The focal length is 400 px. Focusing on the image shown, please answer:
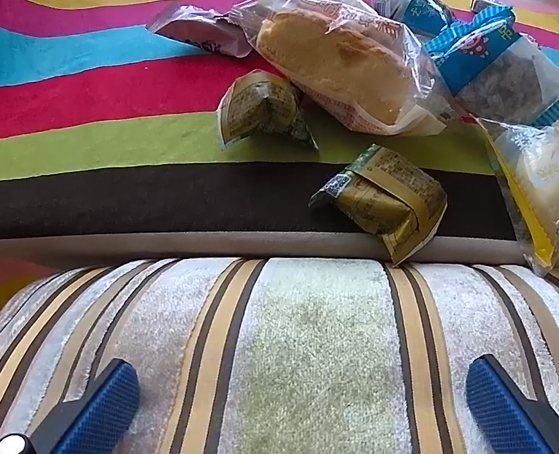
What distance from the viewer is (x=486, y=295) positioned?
0.14m

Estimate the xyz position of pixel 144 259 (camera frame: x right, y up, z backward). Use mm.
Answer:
(-74, -17, -207)

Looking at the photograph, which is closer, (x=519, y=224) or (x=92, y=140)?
(x=519, y=224)

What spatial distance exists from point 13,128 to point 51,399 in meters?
0.24

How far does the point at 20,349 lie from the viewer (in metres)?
0.14

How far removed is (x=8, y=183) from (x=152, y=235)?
131 mm

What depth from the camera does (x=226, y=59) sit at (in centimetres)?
27.6

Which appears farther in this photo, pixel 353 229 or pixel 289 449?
pixel 353 229

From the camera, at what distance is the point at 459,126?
0.23 metres

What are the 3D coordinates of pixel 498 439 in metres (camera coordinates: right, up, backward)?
(0.058, -0.056, -0.082)

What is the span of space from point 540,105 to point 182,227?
0.21 meters

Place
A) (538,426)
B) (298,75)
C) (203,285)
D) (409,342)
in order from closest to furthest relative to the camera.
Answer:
(538,426) < (409,342) < (203,285) < (298,75)

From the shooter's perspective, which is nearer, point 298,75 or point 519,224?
point 519,224

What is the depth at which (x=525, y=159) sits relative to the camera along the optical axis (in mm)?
170

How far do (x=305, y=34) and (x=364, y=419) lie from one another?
0.19m

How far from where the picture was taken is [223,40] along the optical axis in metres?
0.27

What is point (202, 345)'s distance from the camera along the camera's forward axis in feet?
0.41

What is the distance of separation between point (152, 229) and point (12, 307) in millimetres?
94

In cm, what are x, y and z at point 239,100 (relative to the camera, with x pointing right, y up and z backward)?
(-2.2, 6.8, -20.4)

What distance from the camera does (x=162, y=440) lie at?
0.10 metres

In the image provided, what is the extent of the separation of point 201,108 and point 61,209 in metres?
0.11

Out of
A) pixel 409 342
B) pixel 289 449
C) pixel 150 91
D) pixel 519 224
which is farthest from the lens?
pixel 150 91

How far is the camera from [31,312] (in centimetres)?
16.3
